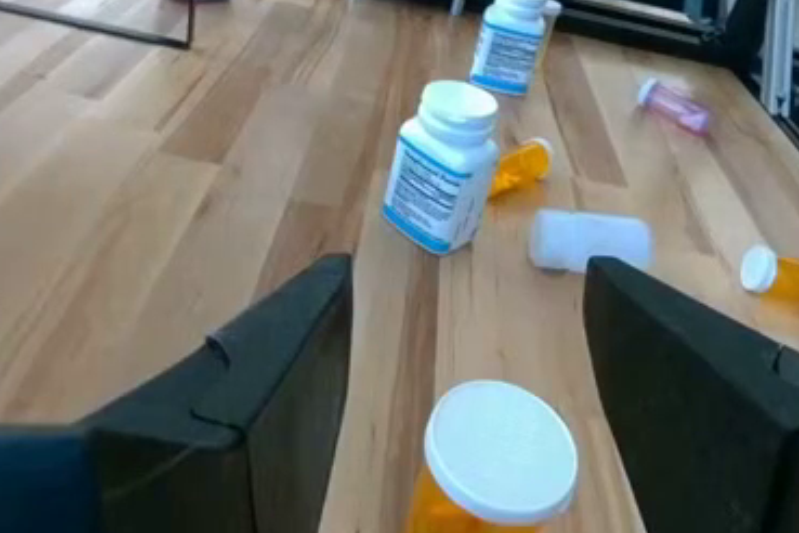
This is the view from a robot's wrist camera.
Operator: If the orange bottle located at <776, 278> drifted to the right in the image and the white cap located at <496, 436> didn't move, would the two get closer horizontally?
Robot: no
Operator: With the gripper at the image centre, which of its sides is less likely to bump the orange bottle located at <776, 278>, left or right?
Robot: left
